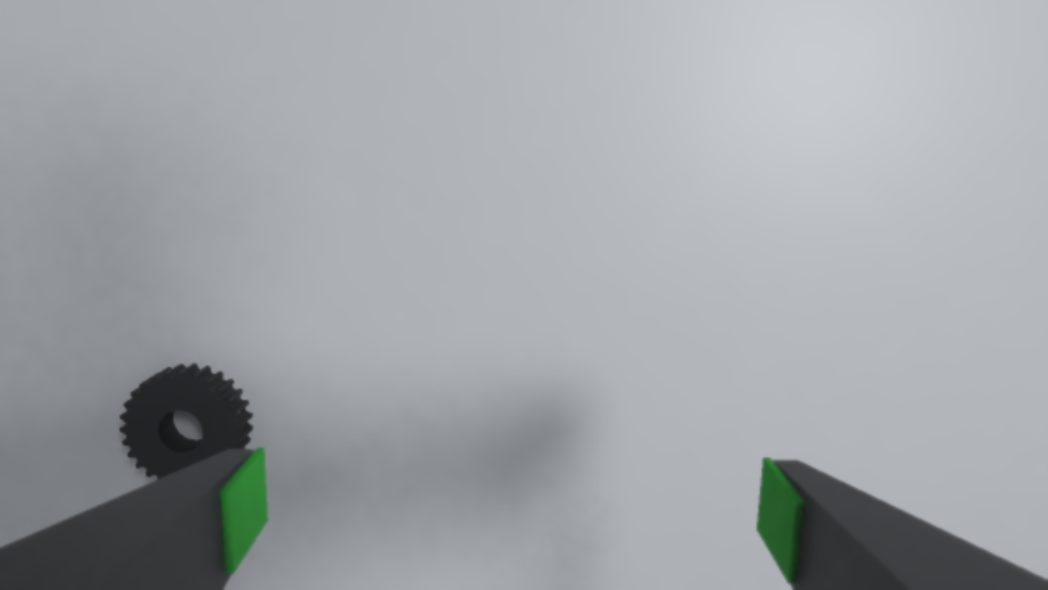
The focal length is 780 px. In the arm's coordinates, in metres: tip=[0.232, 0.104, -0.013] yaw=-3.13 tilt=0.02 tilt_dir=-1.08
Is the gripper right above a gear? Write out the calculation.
Gear: pixel (194, 397)
Spot straight below the gripper: (518, 367)
Error right in the picture ≈ -0.089 m
Error up in the picture ≈ -0.007 m
Picture right, in the arm's axes = (cos(yaw), sin(yaw)) = (cos(-3.13), sin(-3.13)) = (-1.000, -0.012)
Picture up, in the arm's axes = (-sin(yaw), cos(yaw)) = (0.012, -1.000)
Move = error right × picture right + error up × picture up = -0.089 × (-1.000, -0.012) + (-0.007) × (0.012, -1.000) = (0.089, 0.008) m
Goal = tip + move = (0.232, 0.104) + (0.089, 0.008) = (0.321, 0.112) m
Length of the move = √(0.089² + 0.008²) = 0.089 m
Lined up (within 0.02 m)? 0.089 ≥ 0.02, so no
